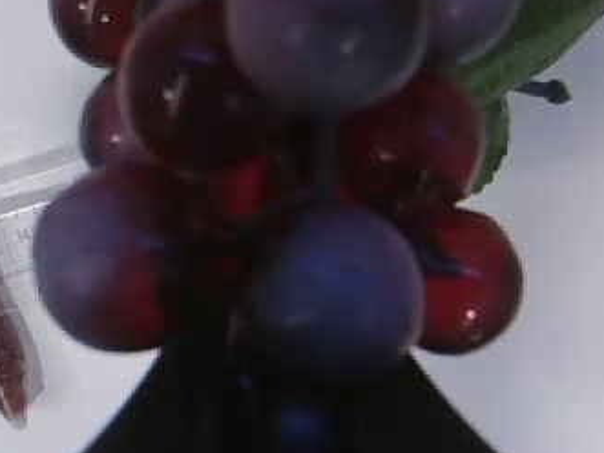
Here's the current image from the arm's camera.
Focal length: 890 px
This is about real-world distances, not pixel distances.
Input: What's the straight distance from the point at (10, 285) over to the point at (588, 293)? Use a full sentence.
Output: The real-world distance between the point at (10, 285) and the point at (588, 293) is approximately 159 mm.
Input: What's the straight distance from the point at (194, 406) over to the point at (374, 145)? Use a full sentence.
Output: The real-world distance between the point at (194, 406) and the point at (374, 145) is approximately 35 mm.
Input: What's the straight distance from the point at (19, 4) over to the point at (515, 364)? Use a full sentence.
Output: The real-world distance between the point at (19, 4) and the point at (515, 364) is approximately 168 mm.
